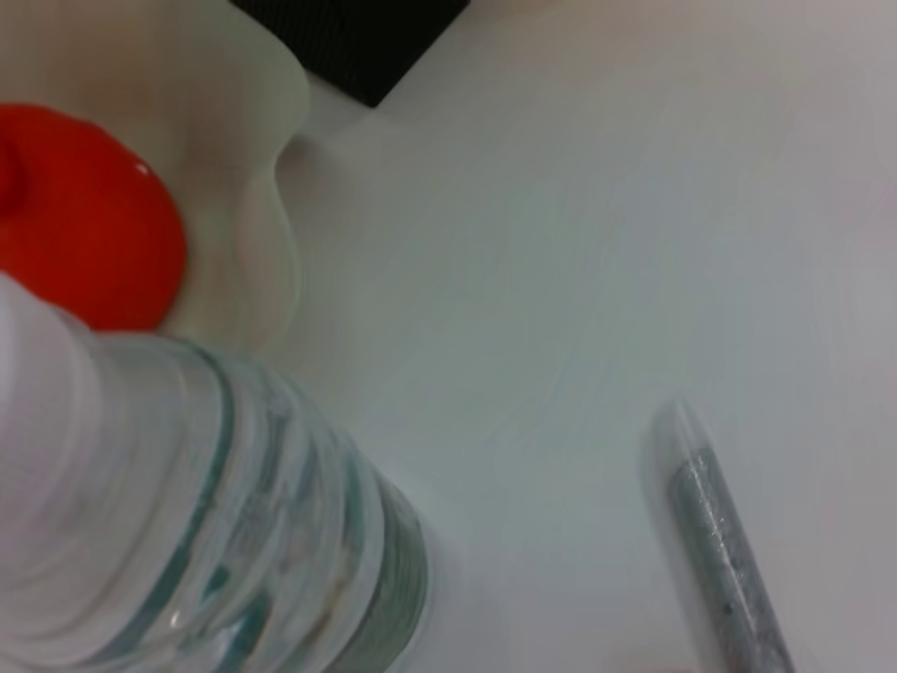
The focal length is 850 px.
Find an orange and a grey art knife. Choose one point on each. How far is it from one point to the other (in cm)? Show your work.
Orange: pixel (84, 216), depth ≈ 24.6 cm
Grey art knife: pixel (722, 548), depth ≈ 22.8 cm
Offset across the image ≈ 19.8 cm
Depth offset = 24.6 - 22.8 = 1.8 cm
Straight-line distance = sqrt(offset across the image^2 + depth offset^2) = sqrt(19.8^2 + 1.8^2) = 19.9 cm
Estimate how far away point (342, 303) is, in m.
0.273
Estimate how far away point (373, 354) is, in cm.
26.5
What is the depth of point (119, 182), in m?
0.259
